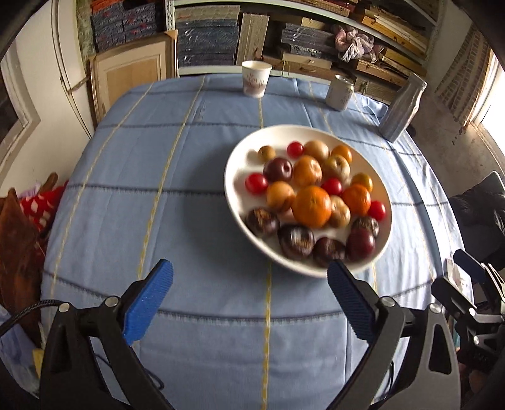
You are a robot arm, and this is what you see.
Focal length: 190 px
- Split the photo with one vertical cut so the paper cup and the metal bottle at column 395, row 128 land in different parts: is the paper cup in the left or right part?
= left
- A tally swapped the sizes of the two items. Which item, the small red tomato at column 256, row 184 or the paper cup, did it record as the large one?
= the small red tomato
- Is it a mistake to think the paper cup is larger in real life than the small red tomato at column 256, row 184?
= no
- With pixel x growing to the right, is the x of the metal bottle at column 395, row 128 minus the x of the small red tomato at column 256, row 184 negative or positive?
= positive
